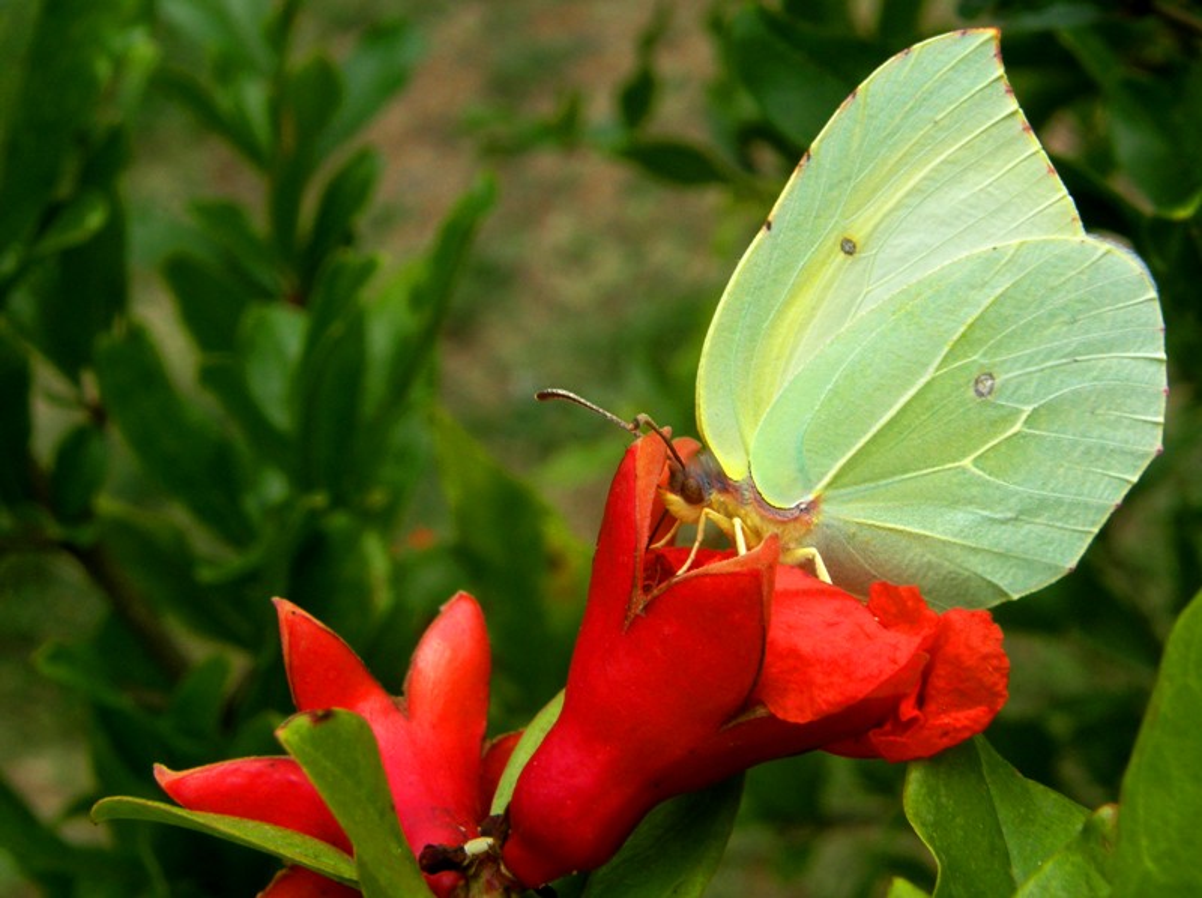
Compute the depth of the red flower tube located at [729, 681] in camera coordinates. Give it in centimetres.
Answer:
11.1
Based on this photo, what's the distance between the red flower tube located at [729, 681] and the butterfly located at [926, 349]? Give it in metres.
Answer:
0.041
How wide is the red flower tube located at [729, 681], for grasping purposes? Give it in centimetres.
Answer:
1.8
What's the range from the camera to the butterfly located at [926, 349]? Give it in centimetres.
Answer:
14.4
